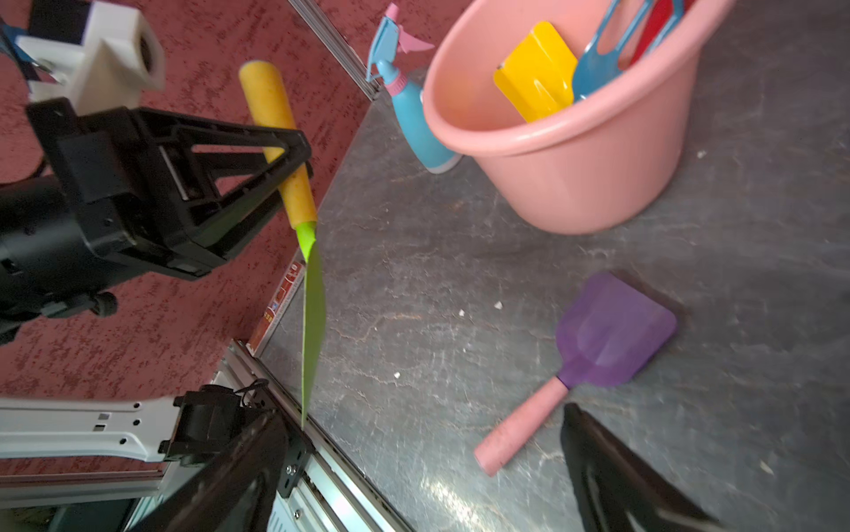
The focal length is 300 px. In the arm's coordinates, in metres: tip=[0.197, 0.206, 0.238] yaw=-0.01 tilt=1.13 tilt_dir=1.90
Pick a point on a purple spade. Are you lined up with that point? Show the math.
Purple spade: at (615, 326)
Going straight down, the gripper lands at: (577, 452)
Gap right in the picture ≈ 0.056 m
Gap up in the picture ≈ 0.089 m
Picture right, in the arm's axes = (cos(yaw), sin(yaw)) = (cos(-0.01), sin(-0.01)) = (1.000, -0.010)
Picture up, in the arm's axes = (-sin(yaw), cos(yaw)) = (0.010, 1.000)
Move = gap right × picture right + gap up × picture up = 0.056 × (1.000, -0.010) + 0.089 × (0.010, 1.000) = (0.057, 0.088) m
New position = tip + move = (0.197, 0.206) + (0.057, 0.088) = (0.254, 0.294) m
Length of the move = √(0.057² + 0.088²) = 0.105 m
Lined up (within 0.02 m)? 0.105 ≥ 0.02, so no
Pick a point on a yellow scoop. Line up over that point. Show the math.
Yellow scoop: at (532, 78)
Going straight down, the gripper lands at: (577, 452)
Gap right in the picture ≈ 0.057 m, after correcting for the viewing angle (in raw pixels, the point is left of the landing spot)
Gap up in the picture ≈ 0.320 m
Picture right, in the arm's axes = (cos(yaw), sin(yaw)) = (cos(-0.01), sin(-0.01)) = (1.000, -0.010)
Picture up, in the arm's axes = (-sin(yaw), cos(yaw)) = (0.010, 1.000)
Move = gap right × picture right + gap up × picture up = 0.057 × (1.000, -0.010) + 0.320 × (0.010, 1.000) = (0.060, 0.319) m
New position = tip + move = (0.197, 0.206) + (0.060, 0.319) = (0.257, 0.525) m
Length of the move = √(0.060² + 0.319²) = 0.325 m
Lined up before moving (within 0.02 m)? 0.325 ≥ 0.02, so no
